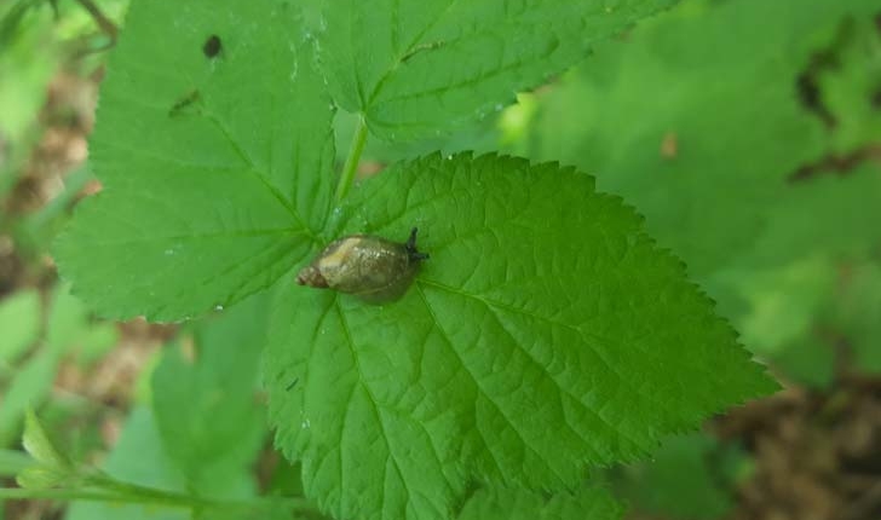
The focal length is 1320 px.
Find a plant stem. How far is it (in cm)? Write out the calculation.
Position in the image: (352, 160)
Opposite edges: (339, 201), (363, 116)
Apparent size = √((363 - 339)² + (201 - 116)²) = 88 px
True size ≈ 1.1 cm
Depth = focal length · true size / apparent size = 1320 · 1.1 / 88 = 16.5 cm
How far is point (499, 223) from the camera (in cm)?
15.8
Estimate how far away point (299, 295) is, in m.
0.163
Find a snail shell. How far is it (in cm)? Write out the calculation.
Position in the image: (366, 267)
Opposite edges: (297, 275), (427, 256)
Apparent size = √((427 - 297)² + (275 - 256)²) = 131 px
True size ≈ 1.6 cm
Depth = focal length · true size / apparent size = 1320 · 1.6 / 131 = 16.1 cm
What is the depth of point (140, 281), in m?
0.166
